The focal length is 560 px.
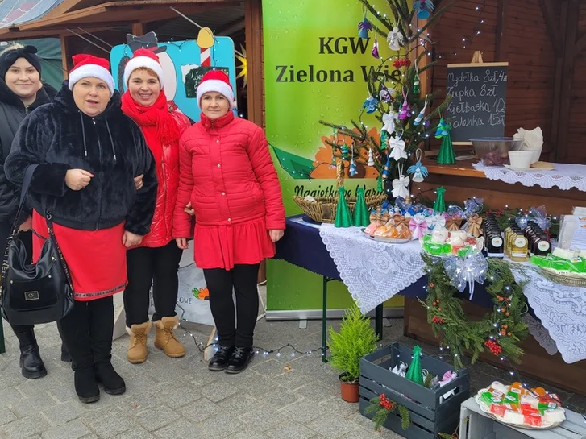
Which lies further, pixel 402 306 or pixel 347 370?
pixel 402 306

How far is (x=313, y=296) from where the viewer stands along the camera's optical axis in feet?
14.0

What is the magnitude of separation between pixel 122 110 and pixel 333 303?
206cm

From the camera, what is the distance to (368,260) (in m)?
3.01

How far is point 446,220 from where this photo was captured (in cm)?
298

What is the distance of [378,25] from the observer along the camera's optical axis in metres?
3.73

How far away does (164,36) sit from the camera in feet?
20.8

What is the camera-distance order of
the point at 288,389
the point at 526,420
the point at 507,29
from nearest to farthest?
the point at 526,420
the point at 288,389
the point at 507,29

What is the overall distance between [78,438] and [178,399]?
0.56 meters

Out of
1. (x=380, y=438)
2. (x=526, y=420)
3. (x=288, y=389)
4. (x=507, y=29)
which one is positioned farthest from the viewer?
(x=507, y=29)

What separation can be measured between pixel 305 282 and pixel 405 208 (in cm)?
121

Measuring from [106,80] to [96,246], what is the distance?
86 centimetres

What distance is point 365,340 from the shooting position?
305 cm

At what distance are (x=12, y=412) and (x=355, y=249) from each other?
2.06 m

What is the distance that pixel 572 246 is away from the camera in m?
2.63

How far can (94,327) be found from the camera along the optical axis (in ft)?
10.5

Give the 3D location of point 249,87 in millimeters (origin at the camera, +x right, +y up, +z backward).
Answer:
(-371, 1130, -4811)

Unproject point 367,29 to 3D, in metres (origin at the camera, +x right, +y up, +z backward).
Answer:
(0.46, 1.17, -3.44)

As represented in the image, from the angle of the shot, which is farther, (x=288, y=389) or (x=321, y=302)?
(x=321, y=302)

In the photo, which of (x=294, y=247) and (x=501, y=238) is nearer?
(x=501, y=238)

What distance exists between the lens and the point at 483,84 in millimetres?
3551

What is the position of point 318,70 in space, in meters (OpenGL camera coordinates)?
(0.18, 1.03, -3.88)

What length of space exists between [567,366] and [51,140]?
2.98m
